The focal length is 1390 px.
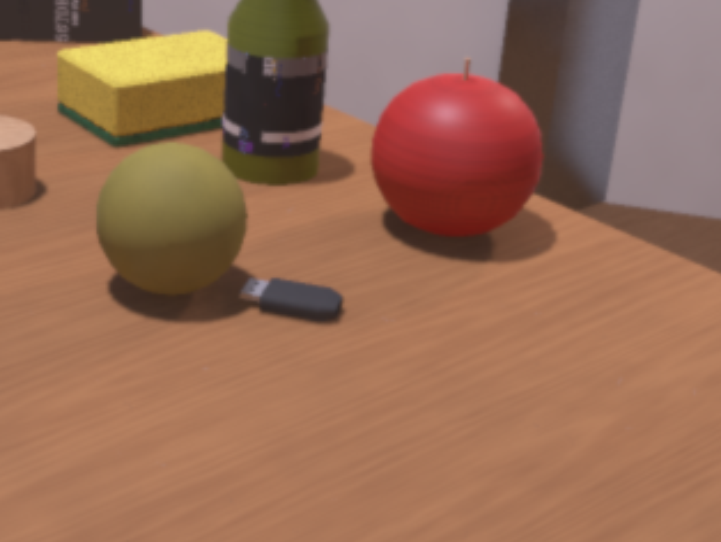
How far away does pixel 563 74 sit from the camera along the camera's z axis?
2855 millimetres

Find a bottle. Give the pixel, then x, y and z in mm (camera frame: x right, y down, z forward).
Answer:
(276, 72), at (-40, -95, 657)

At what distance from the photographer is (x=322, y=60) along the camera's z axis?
2.198ft

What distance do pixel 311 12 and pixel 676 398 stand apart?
257 millimetres

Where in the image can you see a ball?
(171,219)

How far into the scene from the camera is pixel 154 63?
73.0 centimetres

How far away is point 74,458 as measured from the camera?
0.455 meters

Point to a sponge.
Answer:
(145,88)

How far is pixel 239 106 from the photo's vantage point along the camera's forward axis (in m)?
0.670

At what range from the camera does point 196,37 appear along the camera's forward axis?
77.8 centimetres

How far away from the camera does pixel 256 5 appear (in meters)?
0.653

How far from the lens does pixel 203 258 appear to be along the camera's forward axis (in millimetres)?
539

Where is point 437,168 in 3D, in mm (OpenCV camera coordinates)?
(33, -44, 604)

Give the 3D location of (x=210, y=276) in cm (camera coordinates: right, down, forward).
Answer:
(-6.0, 0.2, 55.0)
